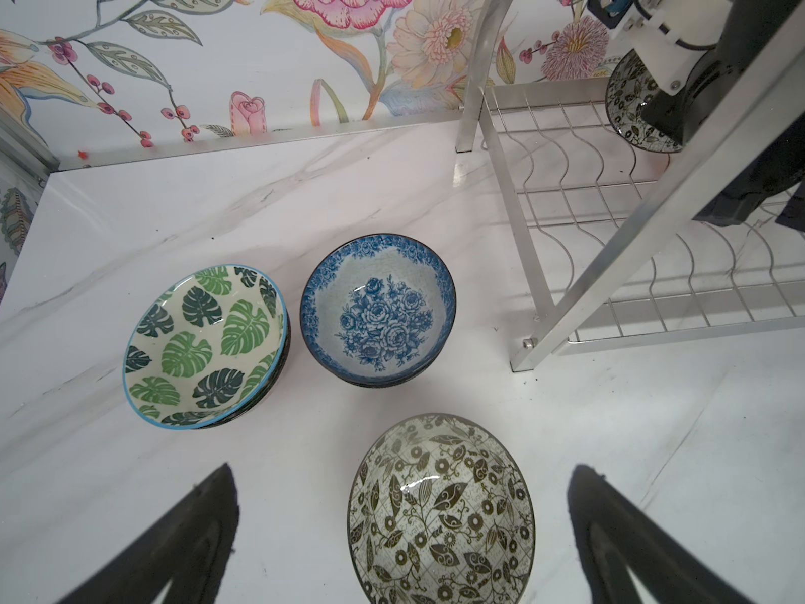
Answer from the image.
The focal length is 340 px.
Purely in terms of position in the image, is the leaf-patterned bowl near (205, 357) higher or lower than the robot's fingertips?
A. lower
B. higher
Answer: B
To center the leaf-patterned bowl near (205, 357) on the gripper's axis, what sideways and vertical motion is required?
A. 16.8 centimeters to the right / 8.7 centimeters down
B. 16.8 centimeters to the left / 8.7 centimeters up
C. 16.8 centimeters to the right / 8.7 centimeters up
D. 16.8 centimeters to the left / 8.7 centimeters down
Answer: D
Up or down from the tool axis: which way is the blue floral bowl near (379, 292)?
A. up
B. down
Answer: B
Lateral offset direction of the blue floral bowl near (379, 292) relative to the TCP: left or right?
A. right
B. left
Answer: B
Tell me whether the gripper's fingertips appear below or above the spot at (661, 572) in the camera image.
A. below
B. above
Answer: B
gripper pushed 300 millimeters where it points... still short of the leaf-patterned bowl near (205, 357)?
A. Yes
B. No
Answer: B
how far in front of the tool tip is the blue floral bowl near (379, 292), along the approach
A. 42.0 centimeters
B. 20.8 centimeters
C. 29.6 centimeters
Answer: B
